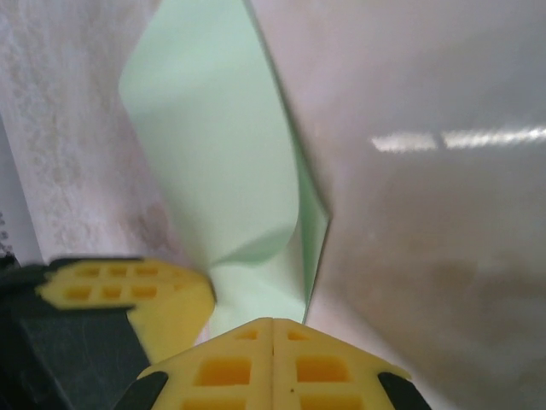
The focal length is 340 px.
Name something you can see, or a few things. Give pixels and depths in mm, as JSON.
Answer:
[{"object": "sheet", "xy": [222, 145], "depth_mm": 122}]

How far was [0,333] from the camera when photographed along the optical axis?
10.7cm

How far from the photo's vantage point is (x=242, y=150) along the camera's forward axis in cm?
11.4

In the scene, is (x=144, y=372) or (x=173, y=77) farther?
(x=173, y=77)

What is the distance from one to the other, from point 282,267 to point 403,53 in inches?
2.85

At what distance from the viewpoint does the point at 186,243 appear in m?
0.160

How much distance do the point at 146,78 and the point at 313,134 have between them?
0.099 meters

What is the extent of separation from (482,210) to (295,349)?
48 millimetres

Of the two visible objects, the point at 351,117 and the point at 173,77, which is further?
the point at 173,77

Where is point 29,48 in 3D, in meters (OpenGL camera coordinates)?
(-0.214, 0.141, -0.292)

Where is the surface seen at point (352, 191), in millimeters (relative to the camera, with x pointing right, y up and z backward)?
(20, 4, -87)

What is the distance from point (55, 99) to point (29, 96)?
4.01 inches

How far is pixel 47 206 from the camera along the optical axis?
40.3 cm

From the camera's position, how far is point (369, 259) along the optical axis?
0.287ft

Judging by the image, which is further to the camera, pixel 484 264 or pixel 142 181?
pixel 142 181

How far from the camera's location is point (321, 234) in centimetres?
9.8

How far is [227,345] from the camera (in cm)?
7.4

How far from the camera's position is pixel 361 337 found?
96 mm
